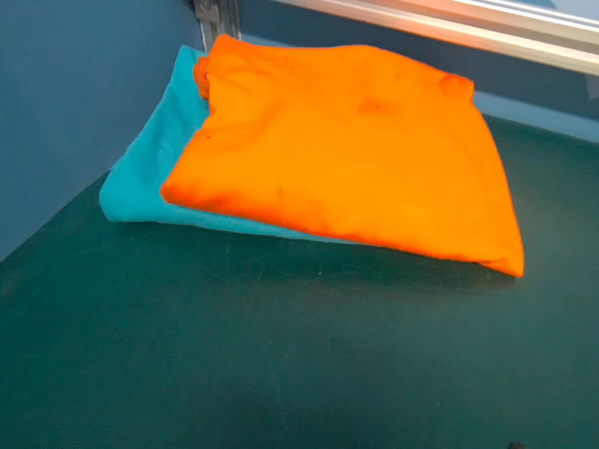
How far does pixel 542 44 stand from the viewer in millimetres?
277

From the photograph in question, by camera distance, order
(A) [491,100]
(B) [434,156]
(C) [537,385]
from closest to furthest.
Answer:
(C) [537,385]
(B) [434,156]
(A) [491,100]

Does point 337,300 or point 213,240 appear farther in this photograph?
point 213,240

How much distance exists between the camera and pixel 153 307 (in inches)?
7.39

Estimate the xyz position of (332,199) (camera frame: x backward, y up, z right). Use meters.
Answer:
(-0.190, 0.013, 0.020)

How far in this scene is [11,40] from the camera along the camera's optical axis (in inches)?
9.45

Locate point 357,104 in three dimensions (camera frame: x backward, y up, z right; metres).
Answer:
(-0.246, 0.082, 0.045)

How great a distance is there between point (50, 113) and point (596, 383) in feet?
1.265

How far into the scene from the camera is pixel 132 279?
200mm

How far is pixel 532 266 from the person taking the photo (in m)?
0.201

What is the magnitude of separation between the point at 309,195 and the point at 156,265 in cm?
9.9

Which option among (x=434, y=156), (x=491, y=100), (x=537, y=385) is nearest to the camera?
(x=537, y=385)

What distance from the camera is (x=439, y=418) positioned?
0.145 m

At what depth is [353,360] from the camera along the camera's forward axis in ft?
0.540

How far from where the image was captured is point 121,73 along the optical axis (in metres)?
0.310

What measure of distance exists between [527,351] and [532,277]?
0.053 metres

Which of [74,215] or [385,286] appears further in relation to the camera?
[74,215]

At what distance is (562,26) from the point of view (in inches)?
10.34

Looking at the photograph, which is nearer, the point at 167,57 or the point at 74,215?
the point at 74,215

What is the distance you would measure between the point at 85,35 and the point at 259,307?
244 millimetres

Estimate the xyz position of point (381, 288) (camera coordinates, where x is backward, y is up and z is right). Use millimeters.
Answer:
(-192, -37, 51)

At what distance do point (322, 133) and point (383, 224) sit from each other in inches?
2.74

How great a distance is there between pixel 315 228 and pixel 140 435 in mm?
126
